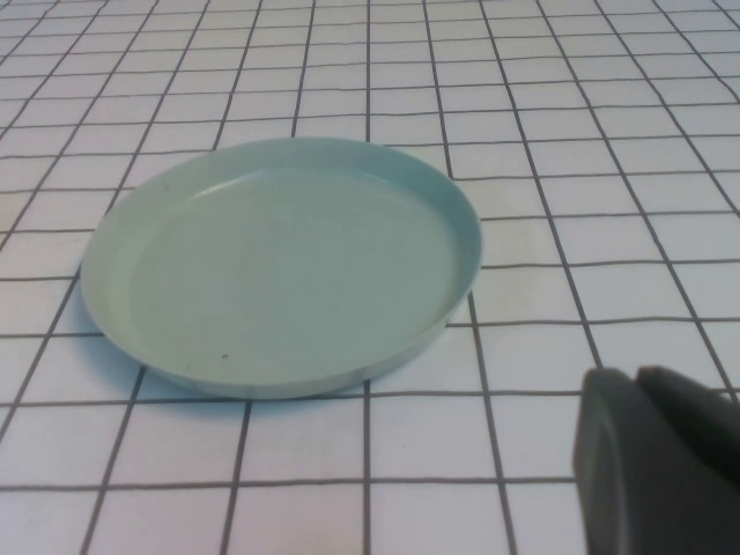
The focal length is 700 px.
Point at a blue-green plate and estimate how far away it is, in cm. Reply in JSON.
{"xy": [283, 260], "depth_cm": 35.6}
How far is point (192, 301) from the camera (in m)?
0.336
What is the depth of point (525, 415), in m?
0.279
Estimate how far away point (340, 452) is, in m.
0.270
